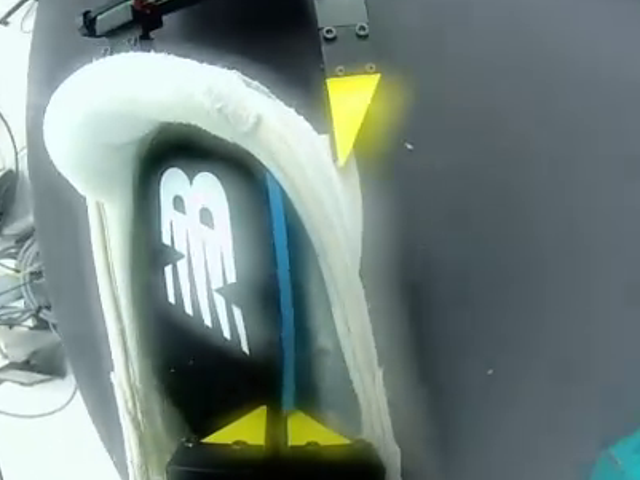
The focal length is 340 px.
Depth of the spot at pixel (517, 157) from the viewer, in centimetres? 14.7 centimeters.
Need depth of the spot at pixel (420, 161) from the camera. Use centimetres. 15.4 centimeters.
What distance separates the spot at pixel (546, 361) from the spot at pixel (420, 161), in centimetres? 13.2 centimeters.
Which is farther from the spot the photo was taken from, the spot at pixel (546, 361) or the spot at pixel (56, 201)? The spot at pixel (56, 201).
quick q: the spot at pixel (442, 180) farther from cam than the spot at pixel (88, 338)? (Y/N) N.
